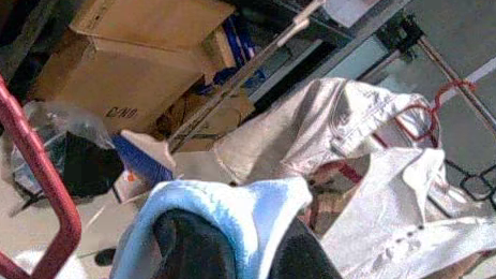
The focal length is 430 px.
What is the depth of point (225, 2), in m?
1.13
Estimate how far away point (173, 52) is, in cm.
120.4
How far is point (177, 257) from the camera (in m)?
0.07
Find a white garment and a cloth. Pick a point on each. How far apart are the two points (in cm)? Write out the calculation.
White garment: pixel (384, 243), depth: about 81.0 cm
Cloth: pixel (321, 125), depth: about 82.5 cm
Gap in the image plane: about 25.2 cm
Depth gap = 82.5 - 81.0 = 1.5 cm
Straight-line distance = sqrt(gap in the image plane^2 + depth gap^2) = sqrt(25.2^2 + 1.5^2) = 25.2 cm
